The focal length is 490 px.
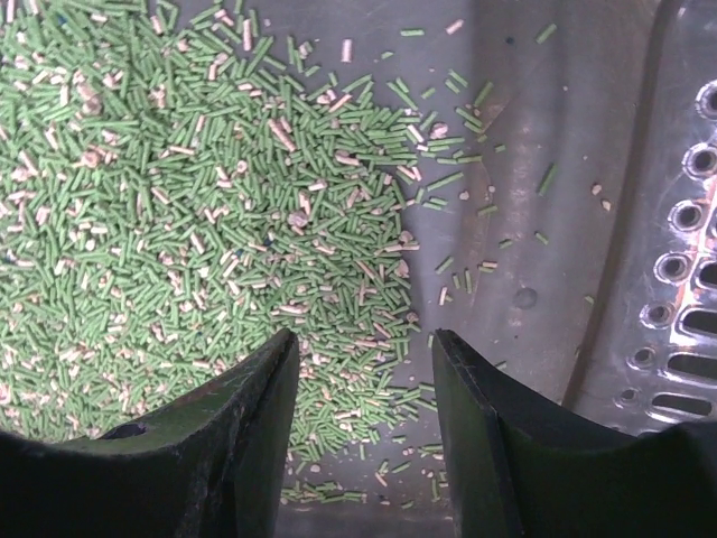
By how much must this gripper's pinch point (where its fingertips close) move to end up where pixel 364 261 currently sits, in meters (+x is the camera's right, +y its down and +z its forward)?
(-0.001, -0.024, 0.013)

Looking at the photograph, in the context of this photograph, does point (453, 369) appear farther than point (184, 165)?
No

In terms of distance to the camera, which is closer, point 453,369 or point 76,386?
point 453,369

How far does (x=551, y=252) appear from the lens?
16.1 cm

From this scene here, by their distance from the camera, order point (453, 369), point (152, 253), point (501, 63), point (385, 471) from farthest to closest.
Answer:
point (385, 471), point (152, 253), point (501, 63), point (453, 369)

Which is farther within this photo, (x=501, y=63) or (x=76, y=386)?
(x=76, y=386)

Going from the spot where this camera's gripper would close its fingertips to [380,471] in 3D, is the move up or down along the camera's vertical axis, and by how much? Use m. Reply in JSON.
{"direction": "down", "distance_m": 0.059}

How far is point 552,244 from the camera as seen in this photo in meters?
0.160

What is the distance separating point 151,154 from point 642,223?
160 mm

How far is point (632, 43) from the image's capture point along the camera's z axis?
139 mm

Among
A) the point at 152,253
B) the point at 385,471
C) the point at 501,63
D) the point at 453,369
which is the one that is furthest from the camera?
the point at 385,471

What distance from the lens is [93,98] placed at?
14.7 cm

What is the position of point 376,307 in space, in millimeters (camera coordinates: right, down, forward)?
(7, 13, 167)

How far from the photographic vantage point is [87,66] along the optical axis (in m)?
0.145

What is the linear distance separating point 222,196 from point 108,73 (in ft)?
0.155

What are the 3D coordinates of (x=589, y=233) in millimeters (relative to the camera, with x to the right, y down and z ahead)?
(78, -12, 159)

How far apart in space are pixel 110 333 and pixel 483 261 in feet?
0.431

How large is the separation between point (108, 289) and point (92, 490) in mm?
135

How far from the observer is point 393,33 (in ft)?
0.458

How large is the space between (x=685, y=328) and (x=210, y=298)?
0.169 m

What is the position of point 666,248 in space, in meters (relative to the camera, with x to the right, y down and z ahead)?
(0.105, -0.007, 0.159)

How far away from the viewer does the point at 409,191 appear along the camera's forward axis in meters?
0.154

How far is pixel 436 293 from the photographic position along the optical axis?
0.165 m

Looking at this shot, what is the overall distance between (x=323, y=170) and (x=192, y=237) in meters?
0.048

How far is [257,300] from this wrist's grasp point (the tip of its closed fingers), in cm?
4.3

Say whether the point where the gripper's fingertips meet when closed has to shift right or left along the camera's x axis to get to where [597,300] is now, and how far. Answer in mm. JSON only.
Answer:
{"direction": "right", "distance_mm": 81}

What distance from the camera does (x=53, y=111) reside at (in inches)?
5.86
